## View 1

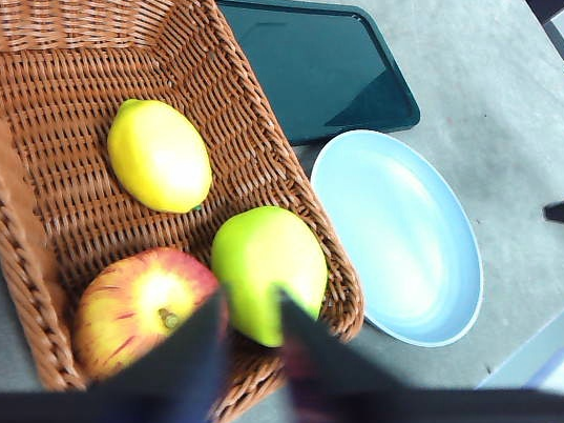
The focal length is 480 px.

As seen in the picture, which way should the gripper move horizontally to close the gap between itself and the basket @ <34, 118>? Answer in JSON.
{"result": "left"}
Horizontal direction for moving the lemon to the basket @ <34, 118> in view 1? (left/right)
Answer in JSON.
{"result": "left"}
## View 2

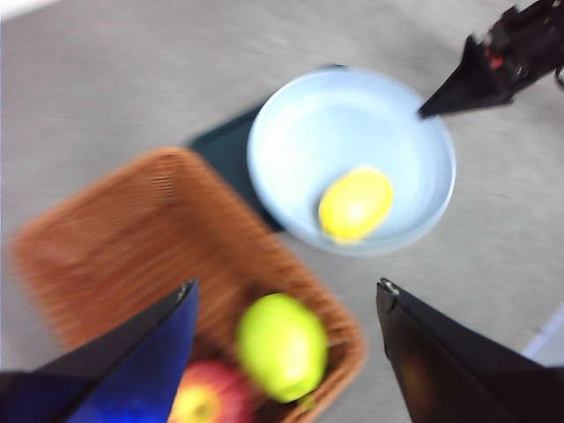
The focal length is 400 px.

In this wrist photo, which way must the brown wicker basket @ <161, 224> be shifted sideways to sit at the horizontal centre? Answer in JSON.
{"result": "right"}
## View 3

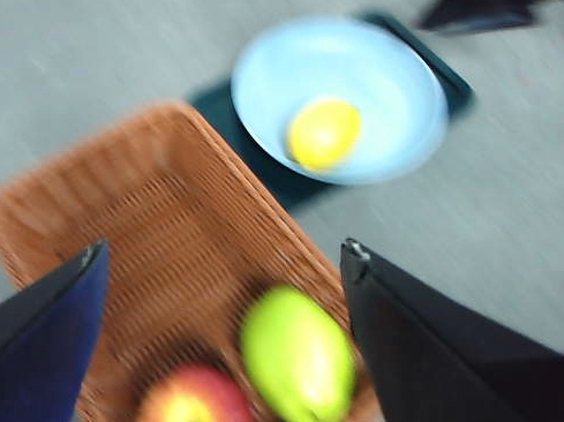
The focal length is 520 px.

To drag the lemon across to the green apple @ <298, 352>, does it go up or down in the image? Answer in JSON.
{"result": "down"}
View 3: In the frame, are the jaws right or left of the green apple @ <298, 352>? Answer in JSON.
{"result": "left"}
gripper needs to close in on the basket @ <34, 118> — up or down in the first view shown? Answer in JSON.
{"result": "up"}
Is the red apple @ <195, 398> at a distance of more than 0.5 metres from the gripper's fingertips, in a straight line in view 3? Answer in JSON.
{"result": false}
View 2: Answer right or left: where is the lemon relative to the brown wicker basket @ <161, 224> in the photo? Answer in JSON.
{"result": "right"}
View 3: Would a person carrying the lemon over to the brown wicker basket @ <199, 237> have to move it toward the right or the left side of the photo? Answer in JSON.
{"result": "left"}
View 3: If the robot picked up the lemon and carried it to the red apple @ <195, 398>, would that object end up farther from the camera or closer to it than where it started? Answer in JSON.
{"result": "closer"}
